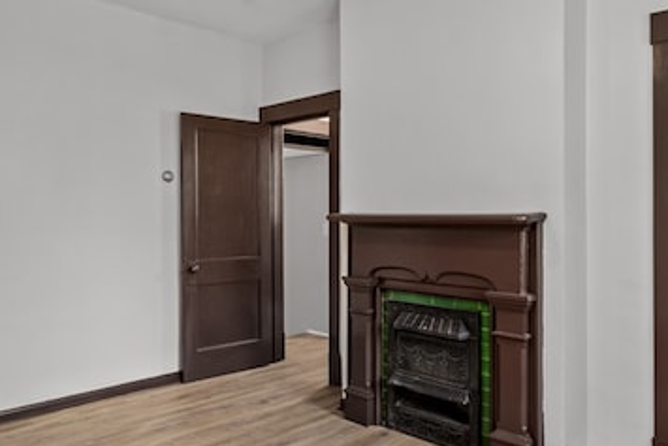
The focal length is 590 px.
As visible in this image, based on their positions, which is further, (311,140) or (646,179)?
(311,140)

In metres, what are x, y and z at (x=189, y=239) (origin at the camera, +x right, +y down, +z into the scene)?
(-1.15, 0.13, 4.85)

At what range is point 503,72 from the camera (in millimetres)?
3073

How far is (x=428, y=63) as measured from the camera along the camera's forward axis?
137 inches

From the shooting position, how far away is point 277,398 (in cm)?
443

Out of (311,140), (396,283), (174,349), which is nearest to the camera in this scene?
(396,283)

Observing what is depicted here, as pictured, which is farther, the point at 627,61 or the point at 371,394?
the point at 371,394

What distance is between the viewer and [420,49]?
11.5 feet

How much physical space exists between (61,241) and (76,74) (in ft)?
3.91

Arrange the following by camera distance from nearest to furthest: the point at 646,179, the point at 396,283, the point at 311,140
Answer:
1. the point at 646,179
2. the point at 396,283
3. the point at 311,140

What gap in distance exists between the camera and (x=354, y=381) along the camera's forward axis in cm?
387

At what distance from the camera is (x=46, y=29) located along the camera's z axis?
4173 mm

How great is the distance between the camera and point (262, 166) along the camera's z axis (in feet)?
17.4

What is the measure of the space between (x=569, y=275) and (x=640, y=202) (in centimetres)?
50

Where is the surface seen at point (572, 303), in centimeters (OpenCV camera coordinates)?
(122, 41, 294)

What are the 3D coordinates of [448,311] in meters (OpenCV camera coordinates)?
(0.67, 0.51, 3.38)

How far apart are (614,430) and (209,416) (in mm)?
2517

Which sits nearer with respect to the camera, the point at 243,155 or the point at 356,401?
the point at 356,401

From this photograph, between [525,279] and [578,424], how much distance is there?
0.80 m

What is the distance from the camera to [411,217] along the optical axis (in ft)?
11.0

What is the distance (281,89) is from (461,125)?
7.63 ft

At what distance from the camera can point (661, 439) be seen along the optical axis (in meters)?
2.78

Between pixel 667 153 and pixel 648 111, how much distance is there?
0.76 feet
